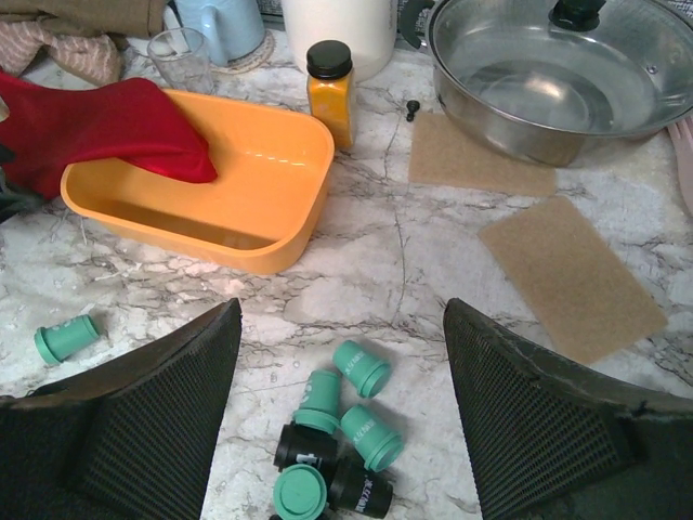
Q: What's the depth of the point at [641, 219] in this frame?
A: 413 mm.
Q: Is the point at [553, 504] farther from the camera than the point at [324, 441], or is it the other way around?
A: The point at [324, 441].
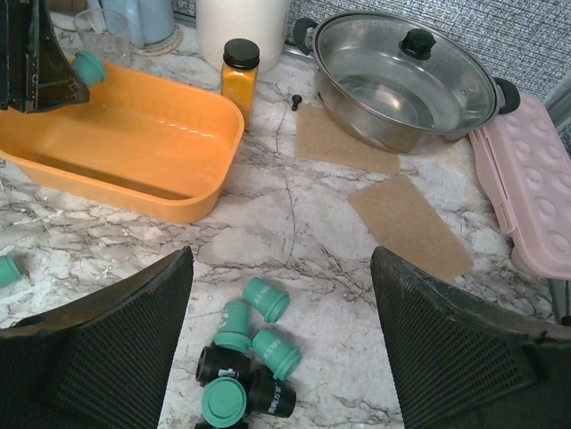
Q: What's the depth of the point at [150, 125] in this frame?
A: 455 mm.
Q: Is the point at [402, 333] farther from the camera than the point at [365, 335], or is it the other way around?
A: The point at [365, 335].
